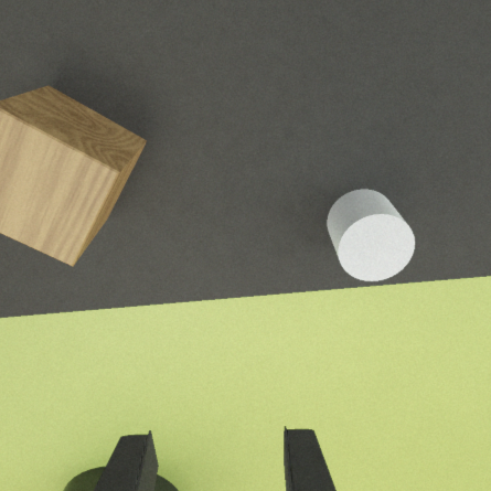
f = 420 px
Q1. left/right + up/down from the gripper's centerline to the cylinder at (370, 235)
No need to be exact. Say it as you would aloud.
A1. Right: forty-eight millimetres / up: thirty millimetres

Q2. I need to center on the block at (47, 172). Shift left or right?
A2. Left

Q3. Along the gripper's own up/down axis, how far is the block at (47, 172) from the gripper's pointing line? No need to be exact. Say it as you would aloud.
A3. Up: fifty-seven millimetres

